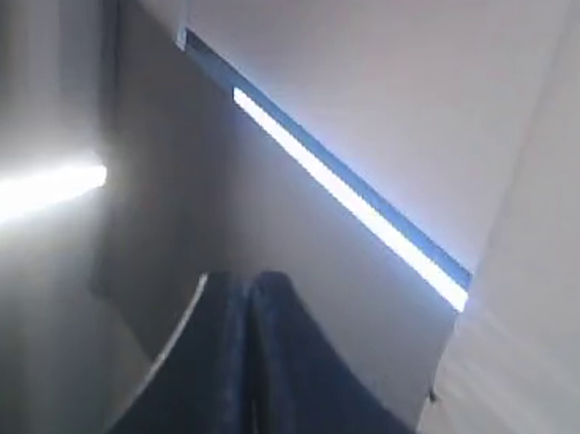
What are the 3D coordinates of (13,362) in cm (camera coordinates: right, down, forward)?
(-102.2, 53.5, 290.8)

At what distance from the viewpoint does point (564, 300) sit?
40.96 inches

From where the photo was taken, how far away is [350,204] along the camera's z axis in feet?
4.871

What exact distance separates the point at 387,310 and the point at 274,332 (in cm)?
141.0

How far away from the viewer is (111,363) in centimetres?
290.0

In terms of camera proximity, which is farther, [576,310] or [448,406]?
[448,406]

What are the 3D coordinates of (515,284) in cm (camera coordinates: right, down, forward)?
(30.2, 8.8, 109.6)

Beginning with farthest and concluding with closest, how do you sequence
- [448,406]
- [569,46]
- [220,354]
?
[448,406], [569,46], [220,354]

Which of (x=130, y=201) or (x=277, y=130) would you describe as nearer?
(x=277, y=130)

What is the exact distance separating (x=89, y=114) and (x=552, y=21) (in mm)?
1533

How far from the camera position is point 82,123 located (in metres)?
2.271

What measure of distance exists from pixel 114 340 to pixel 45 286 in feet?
1.101

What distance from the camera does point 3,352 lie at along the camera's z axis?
293.7cm

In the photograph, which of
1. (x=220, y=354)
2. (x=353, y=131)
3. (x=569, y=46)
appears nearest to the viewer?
(x=220, y=354)

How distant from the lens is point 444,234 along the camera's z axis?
1.339 meters

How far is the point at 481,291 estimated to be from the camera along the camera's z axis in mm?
1150

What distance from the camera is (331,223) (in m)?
1.554

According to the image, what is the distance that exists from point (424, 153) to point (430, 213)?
0.105 m

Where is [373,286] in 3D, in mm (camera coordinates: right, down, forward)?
(155, 128, 1504)

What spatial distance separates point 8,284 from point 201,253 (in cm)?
100.4

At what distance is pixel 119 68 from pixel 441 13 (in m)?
1.199

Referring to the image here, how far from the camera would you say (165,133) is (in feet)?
6.632

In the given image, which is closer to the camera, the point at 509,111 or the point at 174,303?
the point at 509,111
